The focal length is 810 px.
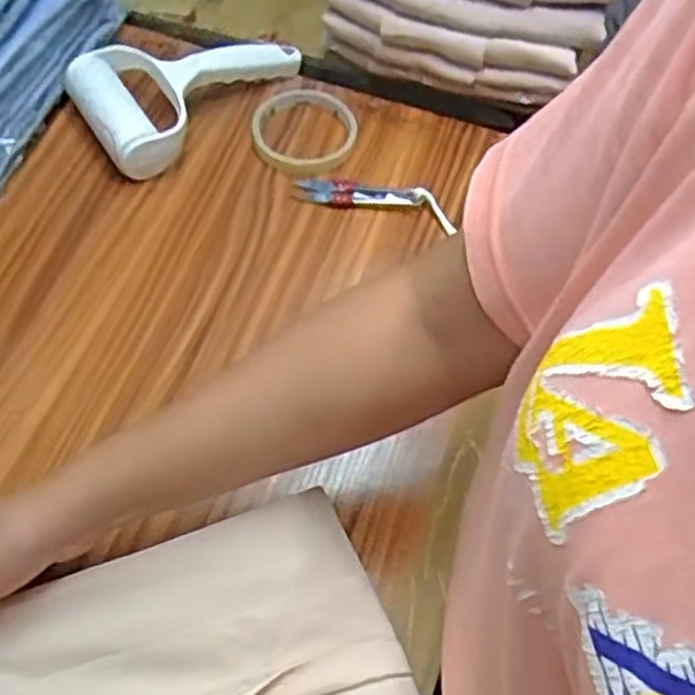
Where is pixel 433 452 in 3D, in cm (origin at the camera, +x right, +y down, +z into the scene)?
(5.8, 7.2, 54.1)

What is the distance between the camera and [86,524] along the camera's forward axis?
1.339 ft

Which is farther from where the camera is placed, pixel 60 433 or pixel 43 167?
pixel 43 167

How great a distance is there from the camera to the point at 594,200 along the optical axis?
28.4 cm

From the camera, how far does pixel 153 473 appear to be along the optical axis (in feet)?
1.33

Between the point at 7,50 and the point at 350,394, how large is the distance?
40.6 cm

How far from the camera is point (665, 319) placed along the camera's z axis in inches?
8.49

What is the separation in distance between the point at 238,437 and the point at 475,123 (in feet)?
1.36

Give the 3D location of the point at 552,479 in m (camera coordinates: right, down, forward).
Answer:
(0.060, 0.039, 0.235)

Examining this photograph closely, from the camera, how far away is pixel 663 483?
206 mm

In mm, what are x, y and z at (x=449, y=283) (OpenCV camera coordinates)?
(46, -28, 370)

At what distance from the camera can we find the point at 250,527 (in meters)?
0.45

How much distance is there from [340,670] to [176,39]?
576mm

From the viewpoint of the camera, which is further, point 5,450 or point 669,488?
point 5,450

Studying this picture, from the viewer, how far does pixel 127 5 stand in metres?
0.74

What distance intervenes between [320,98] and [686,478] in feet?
1.90

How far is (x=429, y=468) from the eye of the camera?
0.54 m

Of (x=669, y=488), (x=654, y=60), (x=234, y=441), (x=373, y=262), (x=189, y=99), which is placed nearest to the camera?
(x=669, y=488)

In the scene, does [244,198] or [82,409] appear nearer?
[82,409]

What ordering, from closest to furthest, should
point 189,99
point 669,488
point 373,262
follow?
1. point 669,488
2. point 373,262
3. point 189,99

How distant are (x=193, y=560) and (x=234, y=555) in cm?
2.2

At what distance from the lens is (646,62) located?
26.1 centimetres

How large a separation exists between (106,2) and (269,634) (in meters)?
0.56
